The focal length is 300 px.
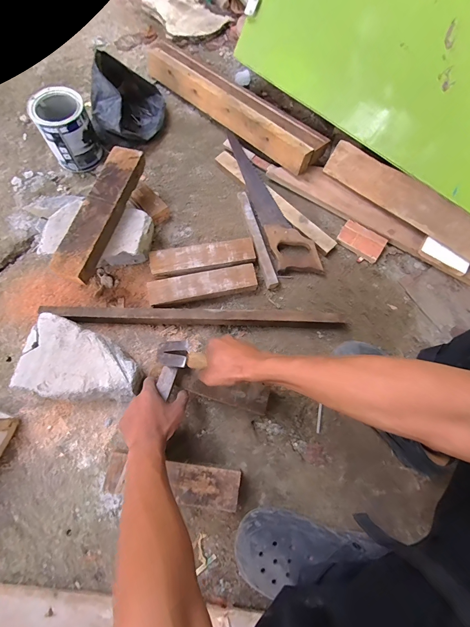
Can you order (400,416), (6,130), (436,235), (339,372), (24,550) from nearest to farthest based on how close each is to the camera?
(400,416), (339,372), (24,550), (436,235), (6,130)

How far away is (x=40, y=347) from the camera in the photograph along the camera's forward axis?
1.693 feet

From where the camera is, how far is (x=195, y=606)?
0.237 metres

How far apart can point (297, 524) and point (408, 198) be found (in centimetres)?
67.2

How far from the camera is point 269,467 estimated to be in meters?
0.540

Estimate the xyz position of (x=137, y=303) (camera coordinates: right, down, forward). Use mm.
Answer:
(-206, -20, 633)

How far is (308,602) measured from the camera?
1.208 feet

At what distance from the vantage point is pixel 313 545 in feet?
1.472

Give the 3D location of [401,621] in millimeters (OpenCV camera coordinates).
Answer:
(154, 285, 276)

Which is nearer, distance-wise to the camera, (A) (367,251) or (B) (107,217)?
(B) (107,217)

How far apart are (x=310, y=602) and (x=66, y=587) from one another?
0.378 meters

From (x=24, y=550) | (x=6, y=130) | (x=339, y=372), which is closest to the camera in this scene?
(x=339, y=372)

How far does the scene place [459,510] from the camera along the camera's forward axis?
1.260 feet

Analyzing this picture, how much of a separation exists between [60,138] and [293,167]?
0.513m

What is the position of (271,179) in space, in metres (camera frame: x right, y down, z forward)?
(0.089, -0.323, 0.720)

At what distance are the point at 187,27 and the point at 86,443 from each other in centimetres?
112.3

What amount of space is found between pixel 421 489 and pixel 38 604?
66.3 cm

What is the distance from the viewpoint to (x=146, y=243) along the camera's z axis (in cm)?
61.9

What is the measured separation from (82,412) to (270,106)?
79.7cm

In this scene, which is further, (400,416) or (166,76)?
(166,76)

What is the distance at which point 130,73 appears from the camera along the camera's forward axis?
73.4cm

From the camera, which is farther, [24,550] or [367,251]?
[367,251]

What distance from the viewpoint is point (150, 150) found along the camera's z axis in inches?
29.64
